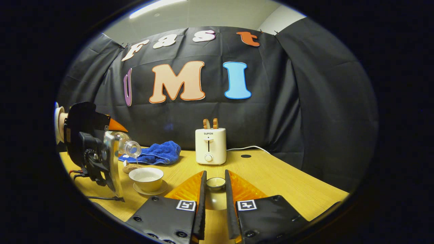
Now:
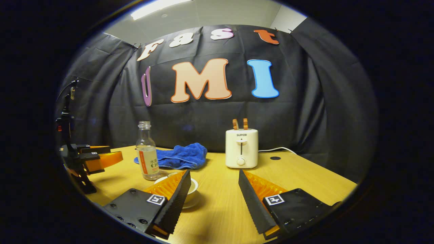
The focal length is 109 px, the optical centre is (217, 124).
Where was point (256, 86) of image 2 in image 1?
[229, 87]
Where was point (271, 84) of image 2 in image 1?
[244, 86]
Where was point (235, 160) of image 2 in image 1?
[203, 157]
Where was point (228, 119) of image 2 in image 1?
[201, 118]
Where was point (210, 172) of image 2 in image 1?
[182, 167]
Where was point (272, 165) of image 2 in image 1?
[241, 163]
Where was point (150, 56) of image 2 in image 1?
[134, 57]
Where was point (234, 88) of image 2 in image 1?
[208, 90]
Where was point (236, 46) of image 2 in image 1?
[215, 49]
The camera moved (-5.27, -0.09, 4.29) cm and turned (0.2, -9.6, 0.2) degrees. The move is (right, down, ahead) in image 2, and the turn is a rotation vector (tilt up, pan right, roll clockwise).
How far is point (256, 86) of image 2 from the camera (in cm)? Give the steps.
Same point in image 1: (229, 87)
Lens distortion: too large to triangulate
Depth: about 60.4 cm
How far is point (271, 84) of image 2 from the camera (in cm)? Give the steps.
Same point in image 1: (244, 86)
Lens distortion: too large to triangulate
Depth: about 58.4 cm
